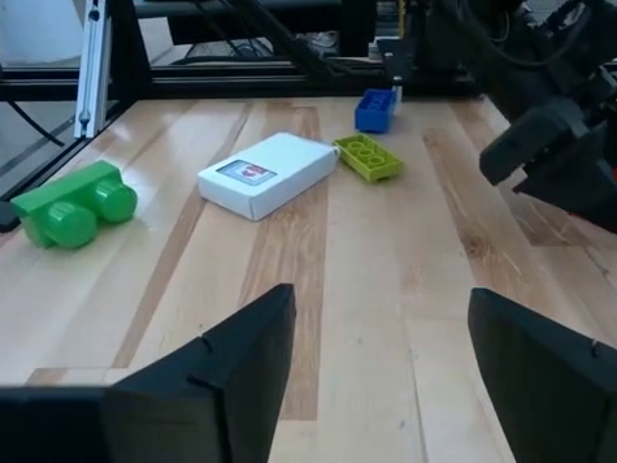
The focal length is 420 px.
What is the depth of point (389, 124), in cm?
41.0
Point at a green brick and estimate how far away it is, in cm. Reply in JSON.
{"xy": [85, 198], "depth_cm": 27.7}
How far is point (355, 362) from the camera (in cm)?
19.9
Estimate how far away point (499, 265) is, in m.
0.254
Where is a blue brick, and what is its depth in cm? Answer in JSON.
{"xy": [376, 107], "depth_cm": 41.1}
